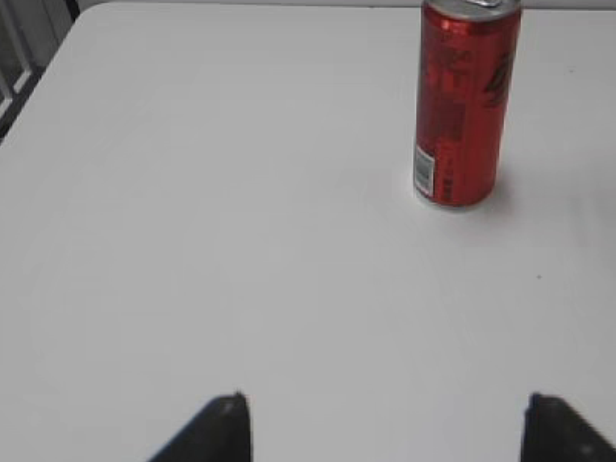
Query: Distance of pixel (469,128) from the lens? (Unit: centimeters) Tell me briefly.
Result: That's 45.5cm.
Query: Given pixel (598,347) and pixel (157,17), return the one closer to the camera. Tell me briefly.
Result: Closer: pixel (598,347)
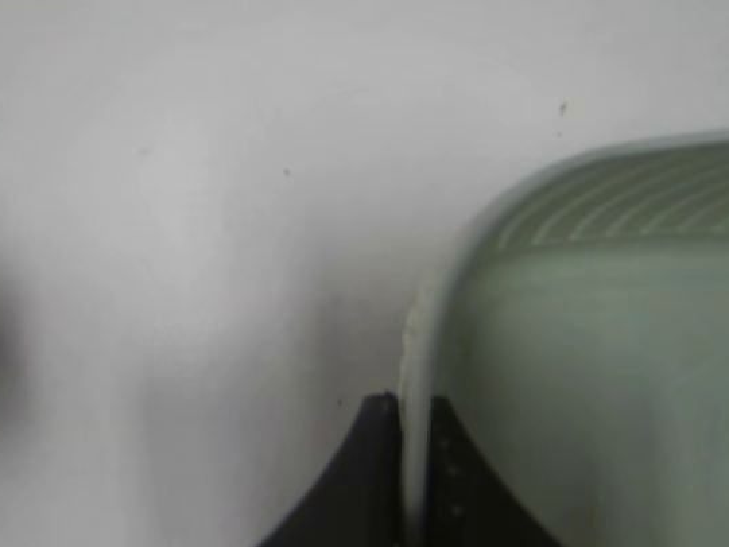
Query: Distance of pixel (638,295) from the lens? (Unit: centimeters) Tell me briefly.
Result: That's 18.3cm.
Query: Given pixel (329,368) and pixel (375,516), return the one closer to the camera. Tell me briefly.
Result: Closer: pixel (375,516)
